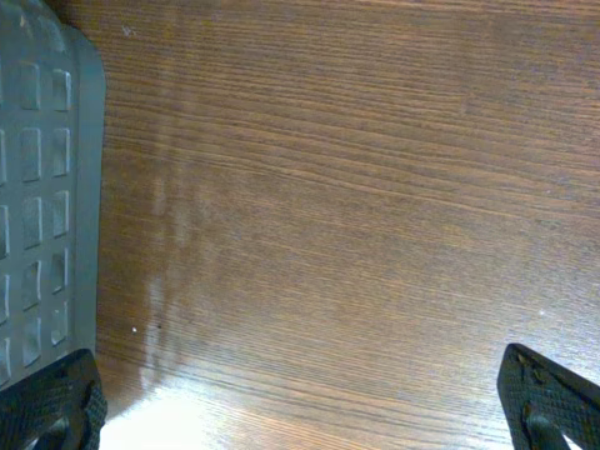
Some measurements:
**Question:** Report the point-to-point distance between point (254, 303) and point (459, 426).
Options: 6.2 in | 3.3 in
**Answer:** 6.2 in

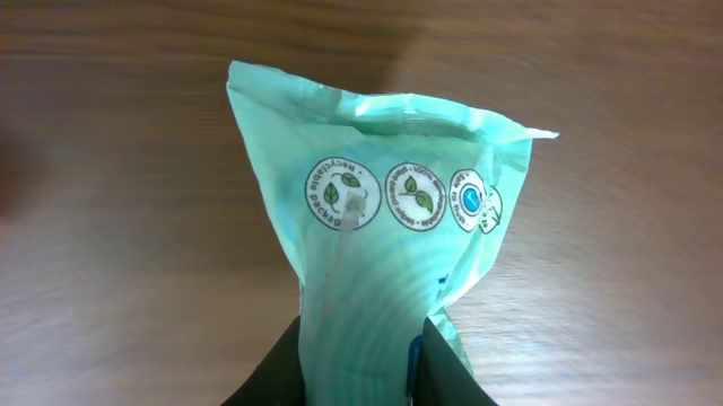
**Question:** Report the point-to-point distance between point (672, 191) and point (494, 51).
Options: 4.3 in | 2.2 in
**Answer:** 4.3 in

